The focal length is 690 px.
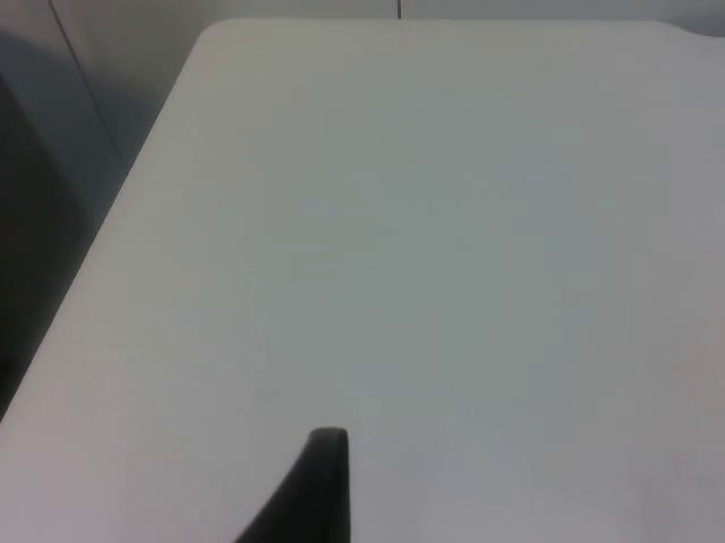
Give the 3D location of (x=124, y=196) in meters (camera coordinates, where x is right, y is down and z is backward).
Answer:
(-0.205, -0.074, -0.590)

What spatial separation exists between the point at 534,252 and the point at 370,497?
8.84 inches

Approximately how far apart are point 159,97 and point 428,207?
0.464 meters

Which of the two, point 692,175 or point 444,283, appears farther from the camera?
point 692,175

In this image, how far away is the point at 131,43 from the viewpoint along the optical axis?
2.654 feet

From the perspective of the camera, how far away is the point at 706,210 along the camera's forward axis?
1.770 ft

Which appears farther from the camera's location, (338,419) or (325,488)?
(338,419)

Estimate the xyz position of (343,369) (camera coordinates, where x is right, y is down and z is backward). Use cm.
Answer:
(-1.6, 5.8, -46.6)

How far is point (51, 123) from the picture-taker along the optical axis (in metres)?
0.918

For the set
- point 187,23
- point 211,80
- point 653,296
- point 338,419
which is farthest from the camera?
point 187,23

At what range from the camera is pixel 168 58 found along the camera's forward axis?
0.819m

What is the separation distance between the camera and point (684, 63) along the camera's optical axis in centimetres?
66.5

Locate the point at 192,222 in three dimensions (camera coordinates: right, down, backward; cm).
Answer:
(-14.2, -5.0, -56.5)

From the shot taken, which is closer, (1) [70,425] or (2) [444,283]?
(1) [70,425]

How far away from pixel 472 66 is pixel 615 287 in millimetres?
296

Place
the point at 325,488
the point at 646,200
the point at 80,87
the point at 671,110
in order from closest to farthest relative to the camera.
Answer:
the point at 325,488 < the point at 646,200 < the point at 671,110 < the point at 80,87

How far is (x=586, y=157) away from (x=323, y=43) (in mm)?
305

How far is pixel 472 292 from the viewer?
0.503 metres

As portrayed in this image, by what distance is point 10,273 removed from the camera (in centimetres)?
106.3

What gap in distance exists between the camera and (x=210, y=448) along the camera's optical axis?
0.434 meters

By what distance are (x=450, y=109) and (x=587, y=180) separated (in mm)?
148

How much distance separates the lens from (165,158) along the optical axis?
2.034ft

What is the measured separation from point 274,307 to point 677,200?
1.064ft
